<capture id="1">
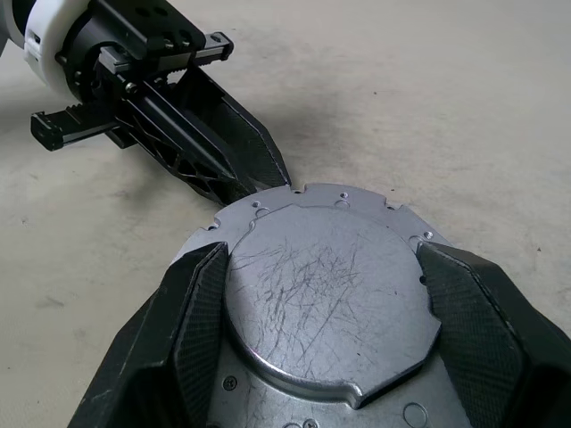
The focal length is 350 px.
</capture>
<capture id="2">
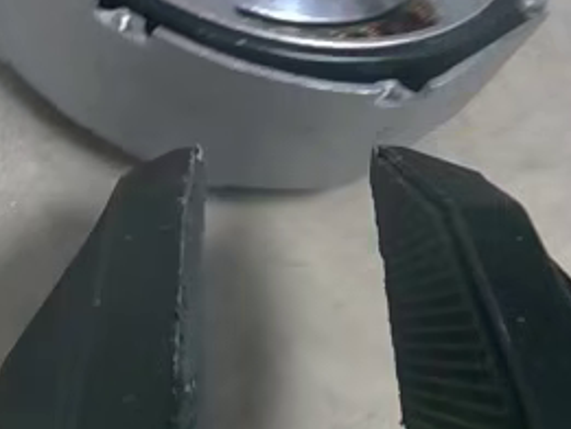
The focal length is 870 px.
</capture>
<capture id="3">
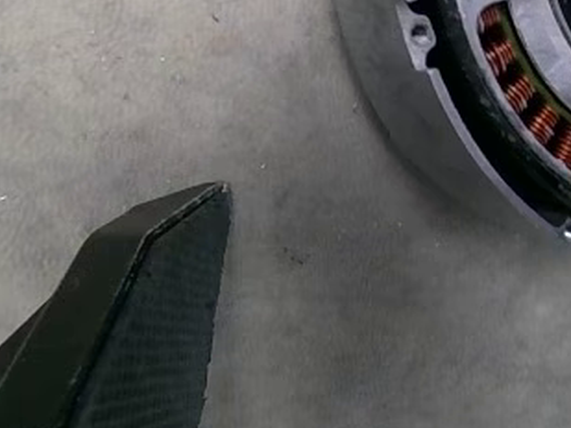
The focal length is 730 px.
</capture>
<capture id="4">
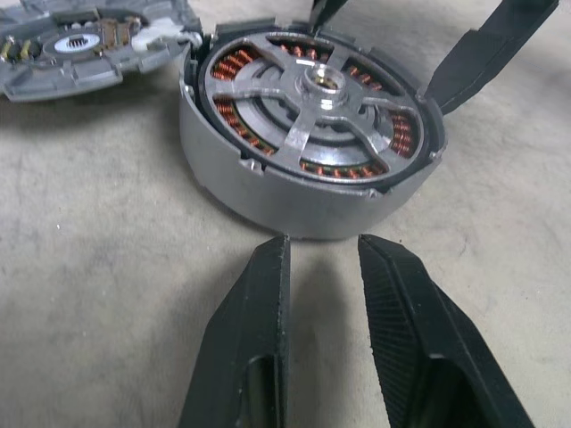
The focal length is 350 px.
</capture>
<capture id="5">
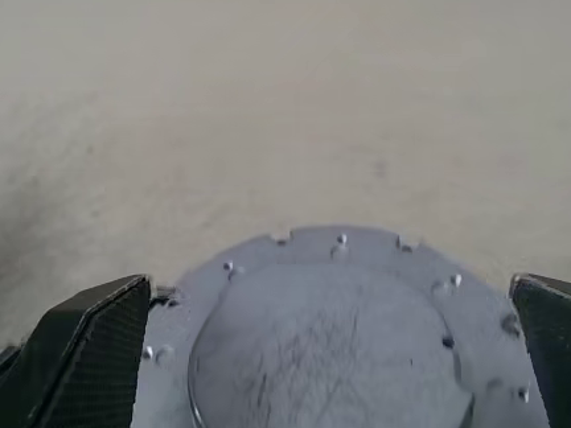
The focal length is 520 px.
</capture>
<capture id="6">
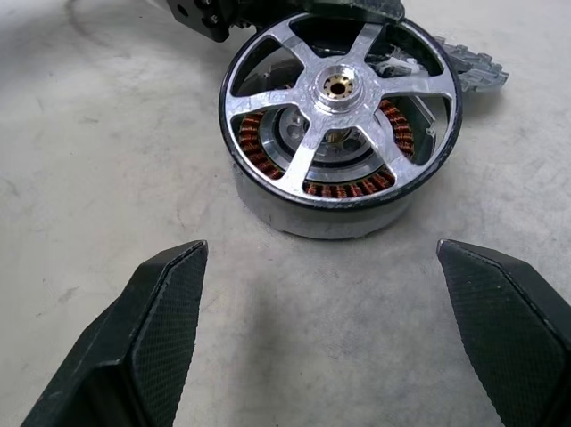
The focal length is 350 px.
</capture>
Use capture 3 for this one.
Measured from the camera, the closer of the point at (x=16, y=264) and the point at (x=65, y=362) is the point at (x=65, y=362).
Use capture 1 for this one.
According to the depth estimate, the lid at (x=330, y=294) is 9.0 centimetres from the camera.
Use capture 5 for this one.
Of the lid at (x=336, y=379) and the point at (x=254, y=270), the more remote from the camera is the point at (x=254, y=270).
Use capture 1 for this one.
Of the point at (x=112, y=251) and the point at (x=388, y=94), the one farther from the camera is the point at (x=388, y=94).
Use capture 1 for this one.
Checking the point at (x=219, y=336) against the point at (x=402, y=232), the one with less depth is the point at (x=219, y=336).
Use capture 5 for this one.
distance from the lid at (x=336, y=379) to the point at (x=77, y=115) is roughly 22.6 centimetres
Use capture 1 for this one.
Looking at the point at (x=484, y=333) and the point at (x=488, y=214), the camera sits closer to the point at (x=484, y=333).
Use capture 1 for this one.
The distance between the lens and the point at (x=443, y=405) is 7.3 centimetres.
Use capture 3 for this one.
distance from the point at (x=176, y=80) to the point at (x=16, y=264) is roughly 3.2 centimetres
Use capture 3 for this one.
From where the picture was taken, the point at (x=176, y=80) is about 10.2 centimetres away.
